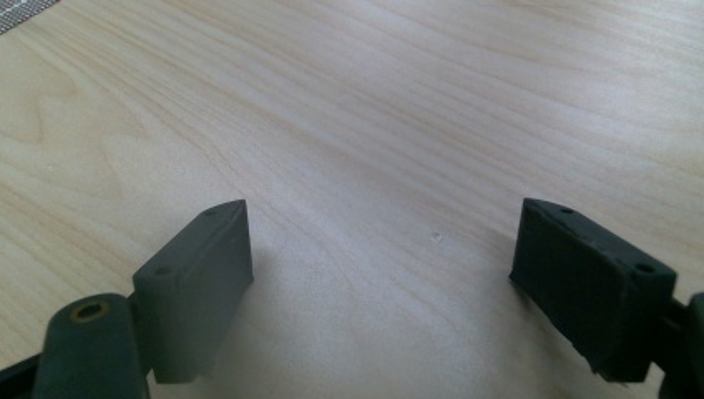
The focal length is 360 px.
Query: What depth would a depth sensor at the camera report for the spot at pixel (165, 364)?
Result: 5.9 cm.
Query: Camera-to-spot at pixel (606, 112) range?
Result: 13.3 cm.
Query: Camera distance of the table @ (347, 123)?
Result: 13.1 cm.
Query: Out of the spot at pixel (552, 172) and the spot at pixel (543, 379), which one is the farther away?
Result: The spot at pixel (552, 172).
Query: I wonder if the spot at pixel (479, 103) is further away from the camera than the spot at pixel (455, 303). Yes or no?
Result: Yes.
Query: dist the table @ (347, 123) to the spot at pixel (455, 303)?
Result: 7.1 cm.
Query: how far away is the spot at pixel (379, 226) from the spot at pixel (543, 379)
Result: 5.8 cm.
